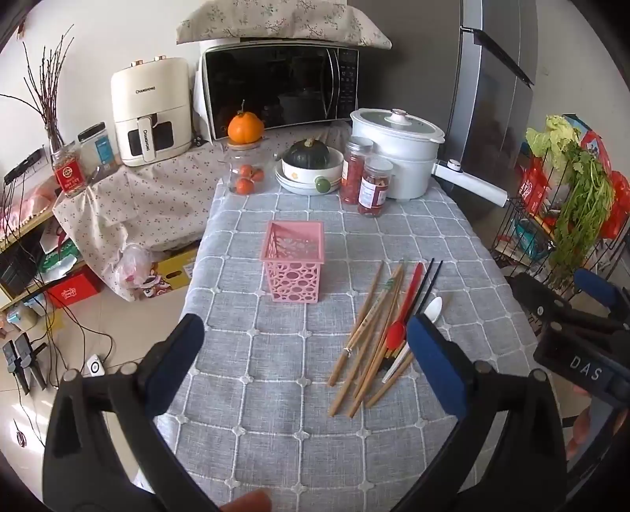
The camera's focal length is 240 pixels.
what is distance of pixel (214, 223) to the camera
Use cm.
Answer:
49.2 centimetres
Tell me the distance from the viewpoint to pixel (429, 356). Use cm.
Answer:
8.2 centimetres
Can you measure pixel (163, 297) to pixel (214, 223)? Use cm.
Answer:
41.7 centimetres
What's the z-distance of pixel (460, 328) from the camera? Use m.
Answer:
0.304 metres
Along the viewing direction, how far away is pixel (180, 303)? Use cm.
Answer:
69.8 centimetres
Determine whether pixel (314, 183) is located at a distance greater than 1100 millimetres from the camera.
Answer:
No
